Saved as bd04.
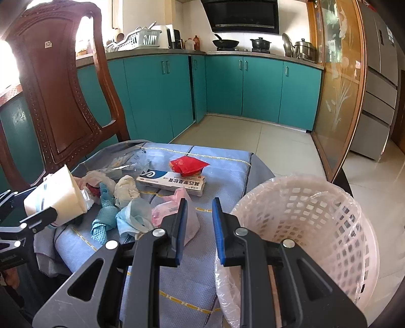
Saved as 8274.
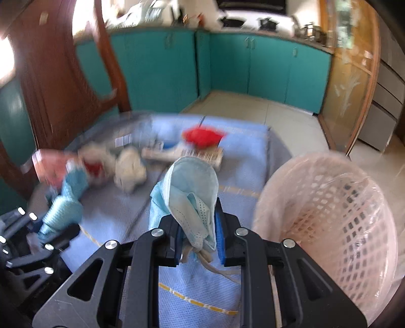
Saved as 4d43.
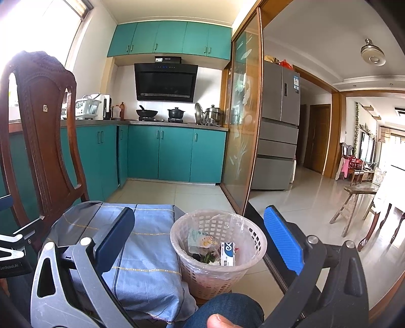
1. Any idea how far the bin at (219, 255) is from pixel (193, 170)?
Around 1632 millimetres
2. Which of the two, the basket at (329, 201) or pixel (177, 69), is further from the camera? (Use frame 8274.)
Pixel (177, 69)
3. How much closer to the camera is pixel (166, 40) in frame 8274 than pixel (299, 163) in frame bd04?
279 millimetres
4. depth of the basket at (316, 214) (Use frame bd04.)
Around 233 millimetres
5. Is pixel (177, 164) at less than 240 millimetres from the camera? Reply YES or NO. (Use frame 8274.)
YES
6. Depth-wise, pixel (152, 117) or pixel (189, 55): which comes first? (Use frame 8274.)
Pixel (152, 117)
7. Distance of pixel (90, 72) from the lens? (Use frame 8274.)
Around 455 millimetres
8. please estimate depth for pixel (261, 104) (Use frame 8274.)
Around 1471 millimetres
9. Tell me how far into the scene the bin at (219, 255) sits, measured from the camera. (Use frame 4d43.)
Around 445 millimetres
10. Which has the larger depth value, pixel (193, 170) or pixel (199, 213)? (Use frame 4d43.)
Pixel (193, 170)
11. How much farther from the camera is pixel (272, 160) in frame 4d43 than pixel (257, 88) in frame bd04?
544 millimetres
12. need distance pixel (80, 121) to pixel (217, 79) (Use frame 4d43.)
Around 2188 millimetres
